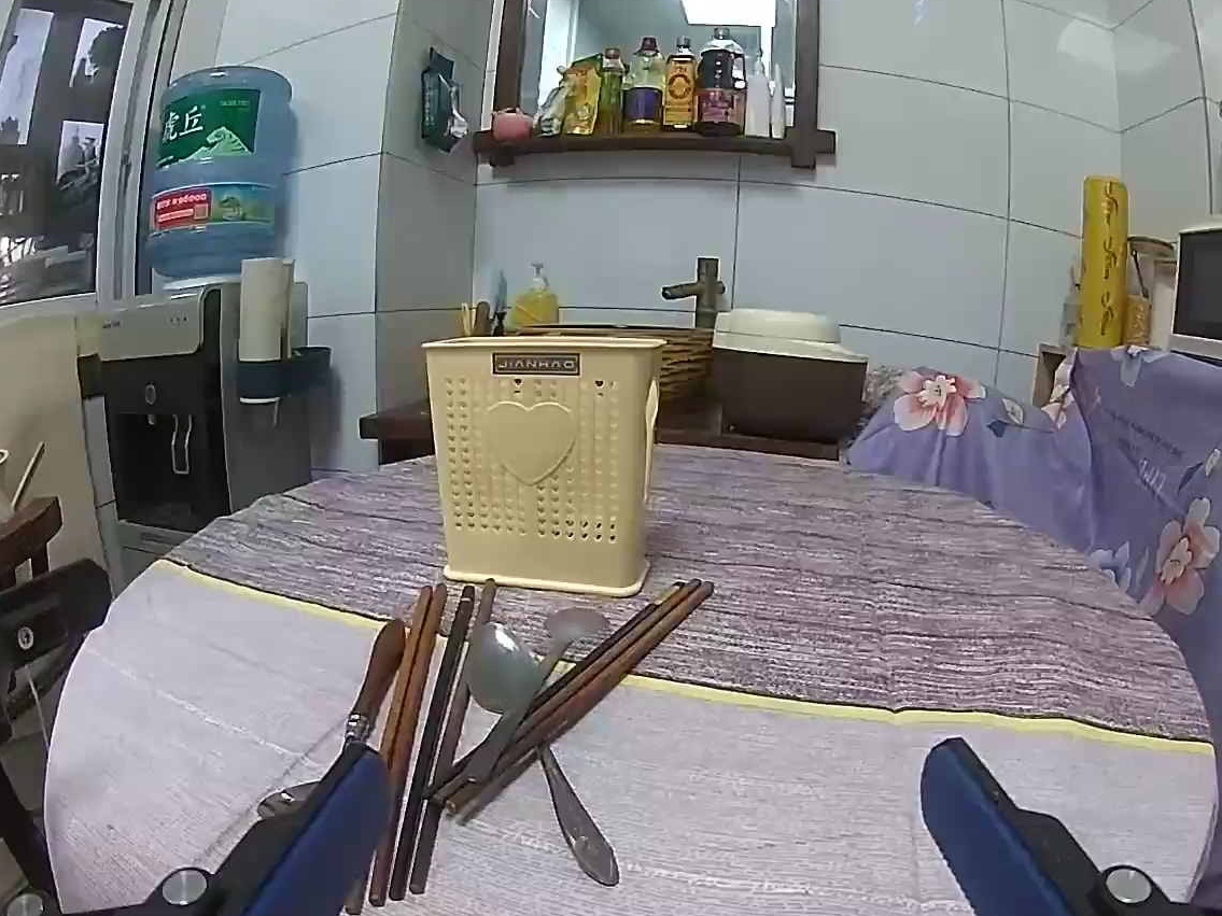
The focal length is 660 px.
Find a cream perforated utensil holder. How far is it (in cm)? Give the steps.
Position in the image: (543, 424)
Edges: (436, 454), (649, 468)
Size in pixels = √((649 − 436)² + (468 − 454)²) = 213 px
Physical size ≈ 13.4 cm
Distance from the camera = focal length × physical size ÷ size in pixels = 660 × 13.4 ÷ 213 = 41.5 cm
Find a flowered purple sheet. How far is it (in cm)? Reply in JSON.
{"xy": [1212, 458], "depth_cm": 61.1}
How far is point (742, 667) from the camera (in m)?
0.339
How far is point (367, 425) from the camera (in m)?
1.049
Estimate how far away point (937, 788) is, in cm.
9.9
